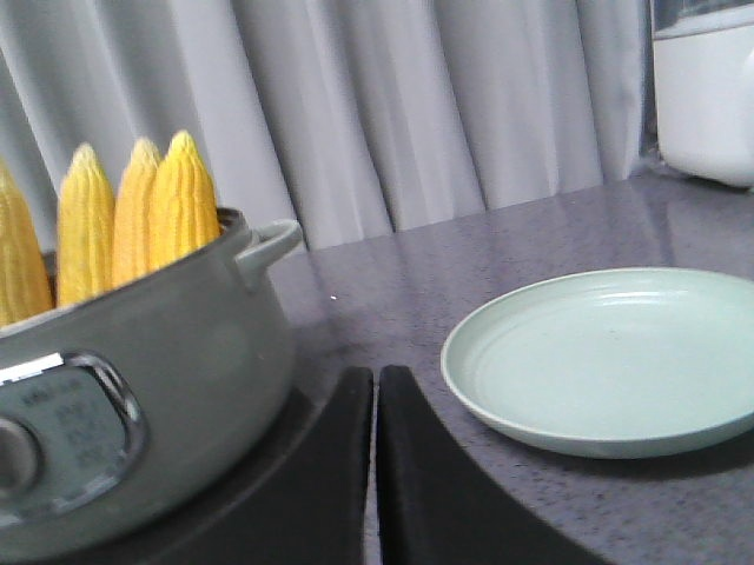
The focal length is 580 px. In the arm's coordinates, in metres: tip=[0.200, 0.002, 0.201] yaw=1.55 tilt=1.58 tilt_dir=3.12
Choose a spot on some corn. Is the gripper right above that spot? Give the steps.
Corn: pixel (87, 200)
Going straight down, the gripper lands: below the image
Error right in the image ≈ -0.225 m
Error up in the image ≈ 0.345 m
Image right, in the arm's axes = (cos(yaw), sin(yaw)) = (cos(1.55), sin(1.55)) = (0.021, 1.000)
Image up, in the arm's axes = (-sin(yaw), cos(yaw)) = (-1.000, 0.021)
Move = error right * image right + error up * image up = -0.225 * (0.021, 1.000) + 0.345 * (-1.000, 0.021) = (-0.350, -0.218) m
New position = tip + move = (0.200, 0.002) + (-0.350, -0.218) = (-0.150, -0.216) m
Length of the move = sqrt((-0.350)^2 + (-0.218)^2) = 0.412 m
Lined up (within 0.02 m)? 0.412 >= 0.02, so no
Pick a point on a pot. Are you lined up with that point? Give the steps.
Pot: pixel (139, 389)
Going straight down, the gripper lands: below the image
Error right in the image ≈ -0.140 m
Error up in the image ≈ 0.158 m
Image right, in the arm's axes = (cos(yaw), sin(yaw)) = (cos(1.55), sin(1.55)) = (0.021, 1.000)
Image up, in the arm's axes = (-sin(yaw), cos(yaw)) = (-1.000, 0.021)
Move = error right * image right + error up * image up = -0.140 * (0.021, 1.000) + 0.158 * (-1.000, 0.021) = (-0.161, -0.137) m
New position = tip + move = (0.200, 0.002) + (-0.161, -0.137) = (0.039, -0.135) m
Length of the move = sqrt((-0.161)^2 + (-0.137)^2) = 0.211 m
Lined up (within 0.02 m)? 0.211 >= 0.02, so no
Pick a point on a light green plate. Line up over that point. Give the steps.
Light green plate: pixel (621, 364)
Going straight down, the gripper lands: below the image
Error right in the image ≈ 0.114 m
Error up in the image ≈ 0.204 m
Image right, in the arm's axes = (cos(yaw), sin(yaw)) = (cos(1.55), sin(1.55)) = (0.021, 1.000)
Image up, in the arm's axes = (-sin(yaw), cos(yaw)) = (-1.000, 0.021)
Move = error right * image right + error up * image up = 0.114 * (0.021, 1.000) + 0.204 * (-1.000, 0.021) = (-0.202, 0.118) m
New position = tip + move = (0.200, 0.002) + (-0.202, 0.118) = (-0.002, 0.120) m
Length of the move = sqrt((-0.202)^2 + 0.118^2) = 0.234 m
Lined up before the move (within 0.02 m)? 0.234 >= 0.02, so no
